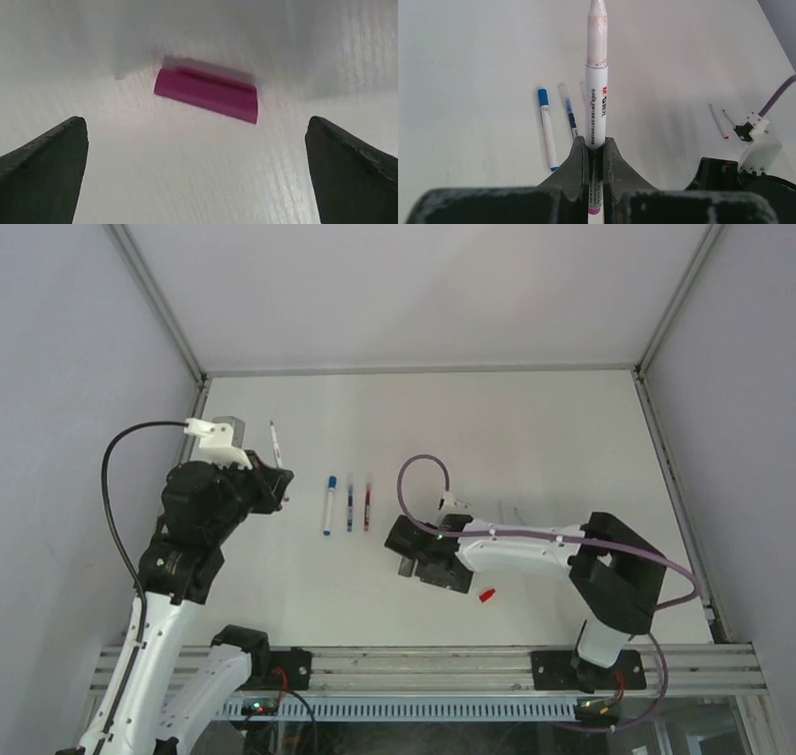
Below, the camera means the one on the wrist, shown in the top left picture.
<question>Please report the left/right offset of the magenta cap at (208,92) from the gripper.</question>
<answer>right by 0.2 in</answer>
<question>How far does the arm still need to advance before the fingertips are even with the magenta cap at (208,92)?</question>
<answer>about 0.5 in</answer>
